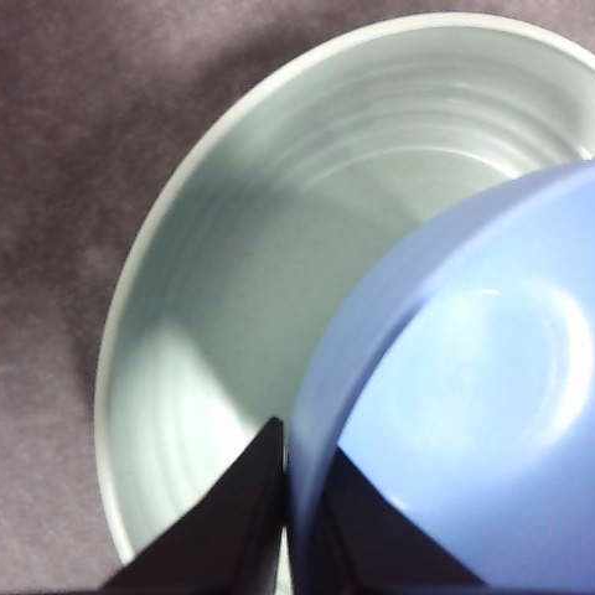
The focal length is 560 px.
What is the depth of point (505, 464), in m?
0.169
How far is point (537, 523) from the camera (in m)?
0.163
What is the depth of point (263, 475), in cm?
9.5
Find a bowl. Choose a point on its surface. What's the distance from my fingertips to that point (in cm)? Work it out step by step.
Where the fingertips would meet: pixel (297, 433), depth ≈ 12.3 cm
Bowl: pixel (409, 114), depth ≈ 15.5 cm
Forward = object depth − fingertip depth = 15.5 − 12.3 = 3.2 cm
Right of the fingertips ≈ 3.1 cm
Down from the fingertips ≈ -8.0 cm
Distance = √(forward² + right² + down²) = √(3.2² + 3.1² + (-8.0)²) = 9.2 cm
